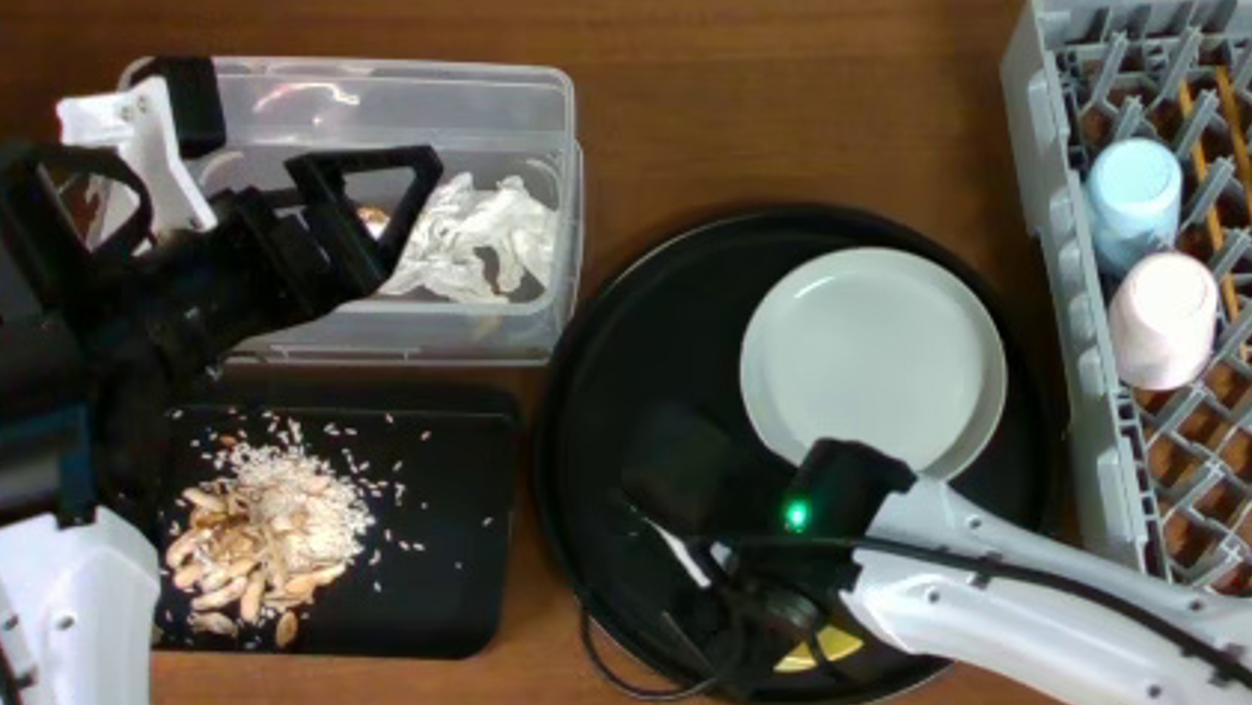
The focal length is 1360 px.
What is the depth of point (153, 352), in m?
0.577
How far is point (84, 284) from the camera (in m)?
0.551
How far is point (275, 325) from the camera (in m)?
0.632
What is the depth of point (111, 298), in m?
0.575
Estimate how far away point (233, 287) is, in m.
0.604
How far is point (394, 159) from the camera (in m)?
0.639
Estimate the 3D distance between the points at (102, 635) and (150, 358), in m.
0.149
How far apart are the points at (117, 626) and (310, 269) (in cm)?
18.9
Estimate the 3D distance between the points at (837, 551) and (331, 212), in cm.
26.4
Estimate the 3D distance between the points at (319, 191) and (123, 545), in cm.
17.9
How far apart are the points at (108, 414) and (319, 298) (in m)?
0.119
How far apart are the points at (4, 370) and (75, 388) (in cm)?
4.5
